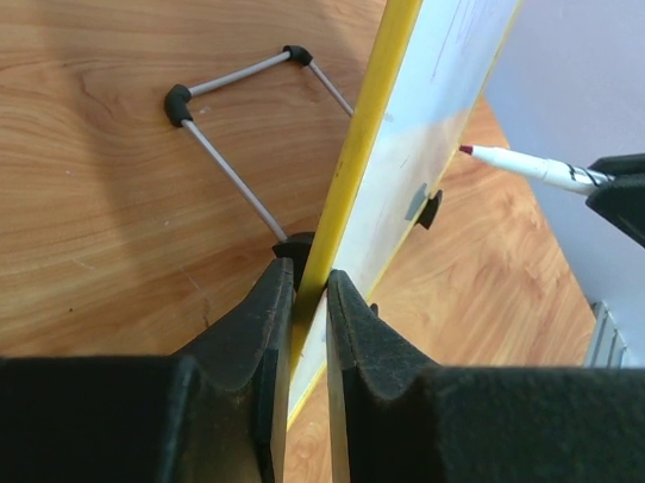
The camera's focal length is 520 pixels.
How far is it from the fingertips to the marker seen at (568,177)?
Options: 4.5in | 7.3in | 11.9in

4.5in

